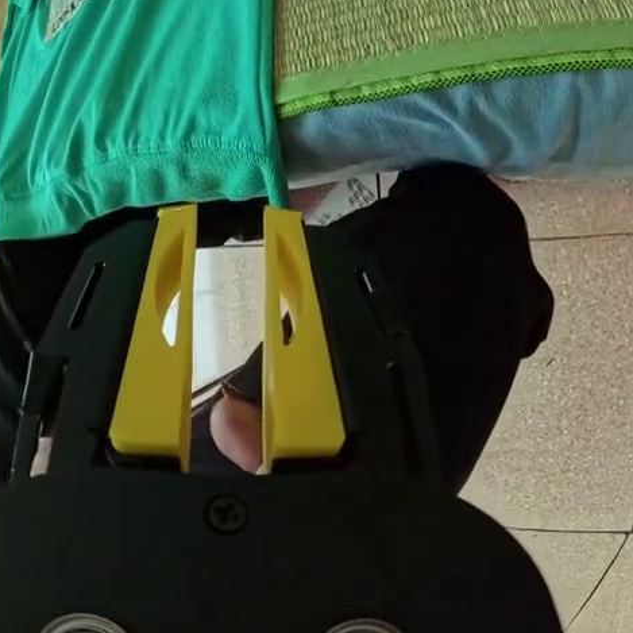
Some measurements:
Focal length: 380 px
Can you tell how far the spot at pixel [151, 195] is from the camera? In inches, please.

10.5in

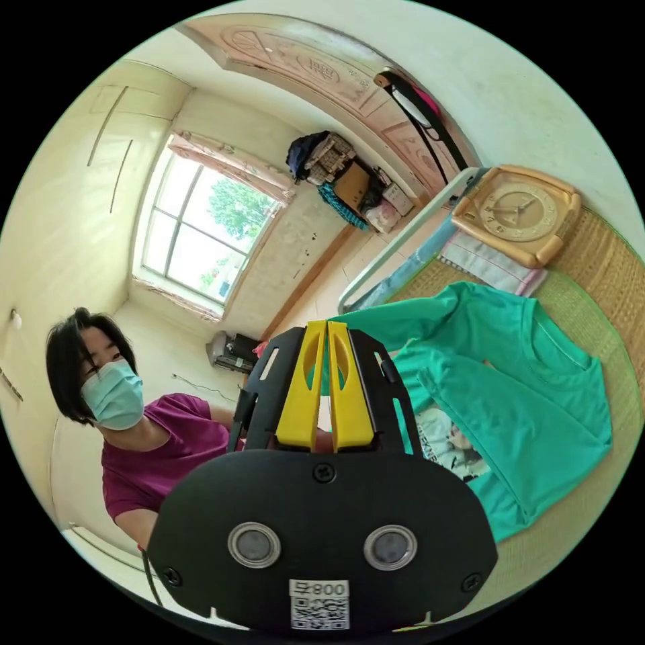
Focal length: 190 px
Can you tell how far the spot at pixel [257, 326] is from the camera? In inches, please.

128.8in

